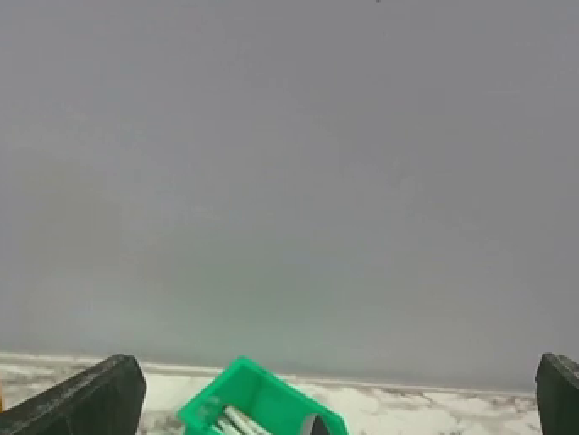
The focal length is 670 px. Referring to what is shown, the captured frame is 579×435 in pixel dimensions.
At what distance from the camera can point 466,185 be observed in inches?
29.63

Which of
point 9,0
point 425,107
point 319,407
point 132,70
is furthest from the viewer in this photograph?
point 319,407

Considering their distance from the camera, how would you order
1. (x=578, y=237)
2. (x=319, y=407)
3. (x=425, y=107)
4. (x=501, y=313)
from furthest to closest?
(x=501, y=313) → (x=578, y=237) → (x=319, y=407) → (x=425, y=107)

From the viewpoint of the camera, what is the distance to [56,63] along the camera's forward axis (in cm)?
62.4

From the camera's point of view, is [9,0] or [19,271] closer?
[9,0]

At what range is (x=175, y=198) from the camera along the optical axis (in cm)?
71.5

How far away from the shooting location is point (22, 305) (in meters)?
0.769

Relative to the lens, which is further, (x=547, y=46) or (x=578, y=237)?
(x=578, y=237)

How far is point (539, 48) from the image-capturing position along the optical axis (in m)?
0.667

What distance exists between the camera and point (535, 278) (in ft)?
2.799

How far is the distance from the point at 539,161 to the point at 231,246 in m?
0.366

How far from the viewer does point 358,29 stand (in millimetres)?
636

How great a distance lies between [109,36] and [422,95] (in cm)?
30.0

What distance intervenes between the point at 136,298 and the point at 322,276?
0.712 feet

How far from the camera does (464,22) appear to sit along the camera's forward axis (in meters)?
0.643

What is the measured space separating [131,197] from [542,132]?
44.9 centimetres

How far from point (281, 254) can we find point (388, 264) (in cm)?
13.3

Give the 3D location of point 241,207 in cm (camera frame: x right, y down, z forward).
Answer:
(-5.0, -1.0, 73.2)

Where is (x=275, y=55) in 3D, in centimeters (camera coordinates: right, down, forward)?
(-1.2, -15.0, 64.0)

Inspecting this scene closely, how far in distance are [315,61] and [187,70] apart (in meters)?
0.119

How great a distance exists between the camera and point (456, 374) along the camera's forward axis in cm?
93.9

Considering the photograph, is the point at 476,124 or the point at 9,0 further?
the point at 476,124

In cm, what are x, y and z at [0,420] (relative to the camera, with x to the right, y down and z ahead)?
(-4.5, 3.2, 10.6)
